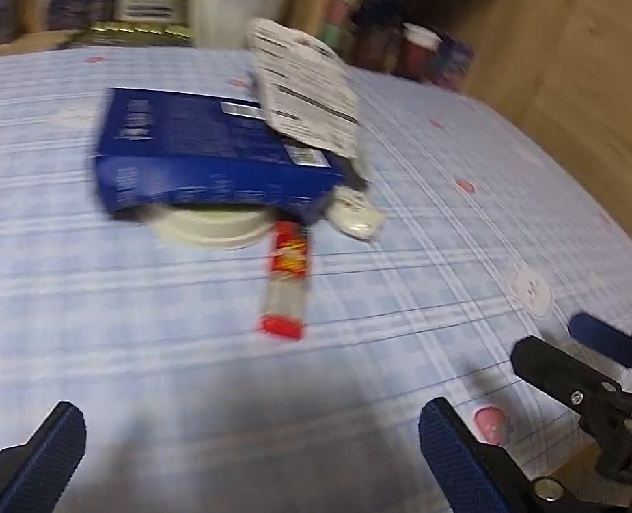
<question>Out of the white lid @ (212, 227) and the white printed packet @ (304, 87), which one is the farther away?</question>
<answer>The white printed packet is the more distant one.</answer>
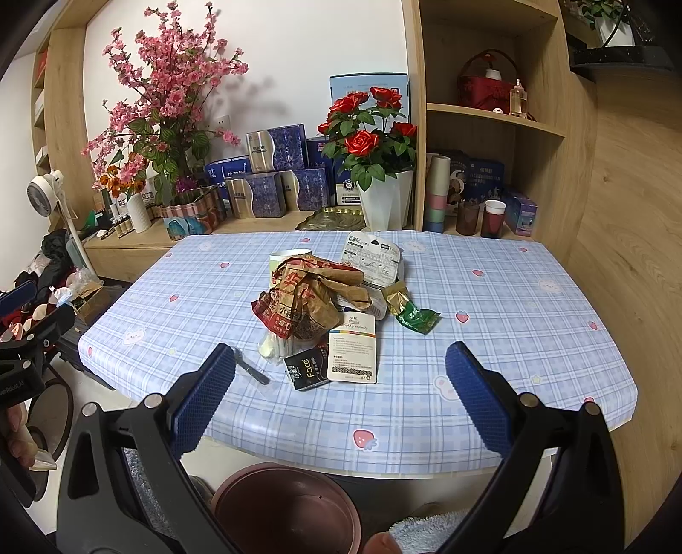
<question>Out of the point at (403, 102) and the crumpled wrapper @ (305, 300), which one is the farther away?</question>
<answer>The point at (403, 102) is the more distant one.</answer>
